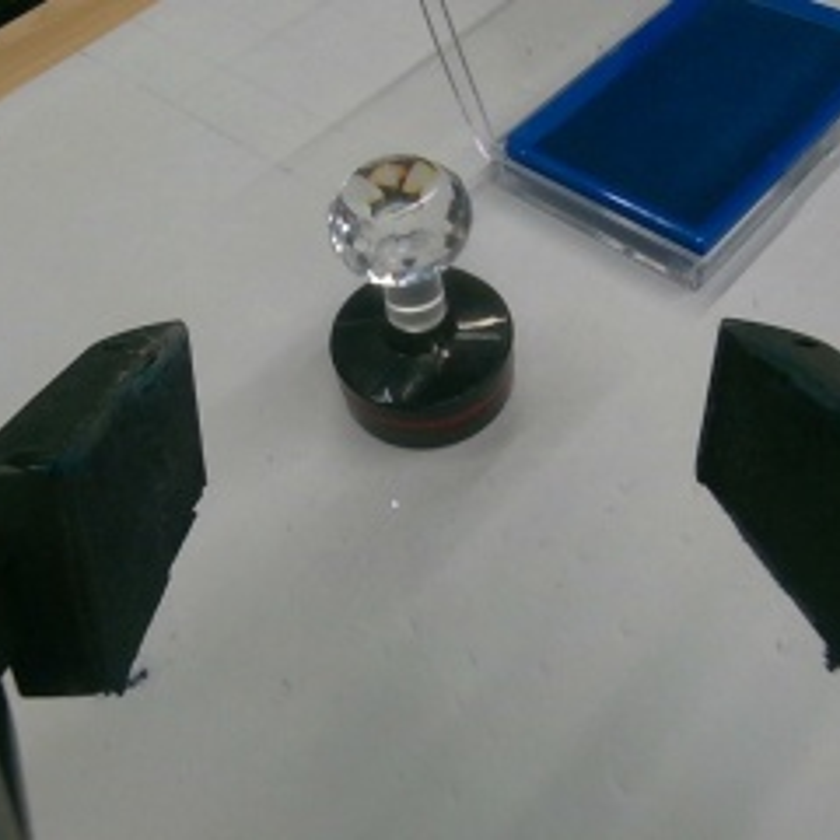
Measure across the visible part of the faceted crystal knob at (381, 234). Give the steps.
Actual span ≈ 2.9 cm
Endpoints: (330, 220), (451, 255)
Apparent span = sqrt((451 - 330)^2 + (255 - 220)^2) = 126 px
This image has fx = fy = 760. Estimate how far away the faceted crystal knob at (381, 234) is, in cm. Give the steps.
Depth = focal length * actual span / apparent span = 760 * 2.9 / 126 = 17.5 cm
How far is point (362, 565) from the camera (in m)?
0.205
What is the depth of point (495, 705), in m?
0.182
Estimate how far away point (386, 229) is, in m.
0.173
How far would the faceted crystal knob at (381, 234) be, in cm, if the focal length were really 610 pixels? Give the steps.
Depth = focal length * actual span / apparent span = 610 * 2.9 / 126 = 14.0 cm
